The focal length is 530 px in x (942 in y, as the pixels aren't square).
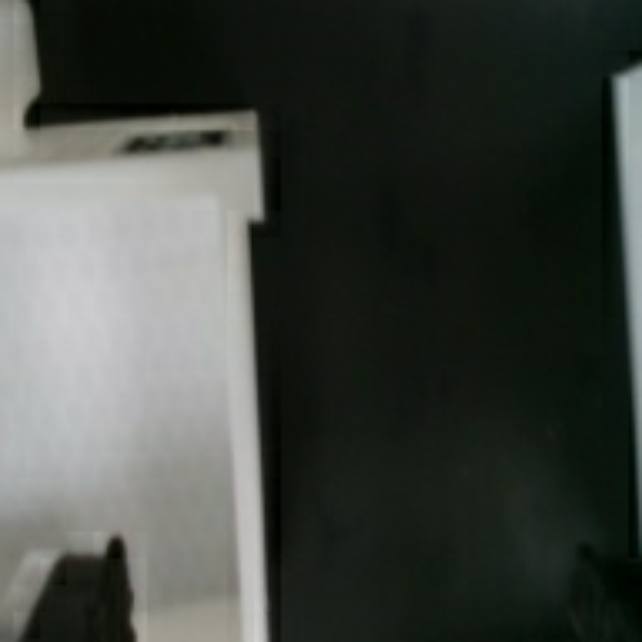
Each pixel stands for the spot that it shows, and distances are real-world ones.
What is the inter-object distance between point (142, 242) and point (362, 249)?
62 mm

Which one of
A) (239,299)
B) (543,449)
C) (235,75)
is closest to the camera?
(239,299)

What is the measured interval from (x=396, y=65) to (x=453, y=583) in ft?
0.32

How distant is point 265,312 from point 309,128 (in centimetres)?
3.2

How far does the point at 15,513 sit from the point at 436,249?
131 millimetres

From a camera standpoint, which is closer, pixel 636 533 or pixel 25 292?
pixel 25 292

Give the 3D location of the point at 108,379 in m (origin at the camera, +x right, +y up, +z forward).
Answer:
(-0.061, -0.009, 0.150)

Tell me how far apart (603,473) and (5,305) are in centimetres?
18.5

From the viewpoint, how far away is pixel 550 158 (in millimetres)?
157

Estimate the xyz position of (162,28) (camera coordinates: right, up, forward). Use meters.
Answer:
(-0.042, 0.043, 0.138)

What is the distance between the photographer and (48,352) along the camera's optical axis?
0.15m

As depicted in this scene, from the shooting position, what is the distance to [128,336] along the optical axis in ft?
0.49

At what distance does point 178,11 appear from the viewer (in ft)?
0.45

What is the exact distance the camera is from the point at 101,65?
0.14 m

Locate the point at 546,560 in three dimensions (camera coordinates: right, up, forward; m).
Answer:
(0.075, -0.045, 0.179)

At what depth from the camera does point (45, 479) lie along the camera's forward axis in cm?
15.2

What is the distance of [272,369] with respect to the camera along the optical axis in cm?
15.6

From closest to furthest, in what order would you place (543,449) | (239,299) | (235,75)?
1. (239,299)
2. (235,75)
3. (543,449)

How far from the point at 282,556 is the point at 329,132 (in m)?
0.07

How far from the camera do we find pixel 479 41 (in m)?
0.15

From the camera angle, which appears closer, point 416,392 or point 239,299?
point 239,299

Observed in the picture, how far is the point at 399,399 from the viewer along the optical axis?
0.16m
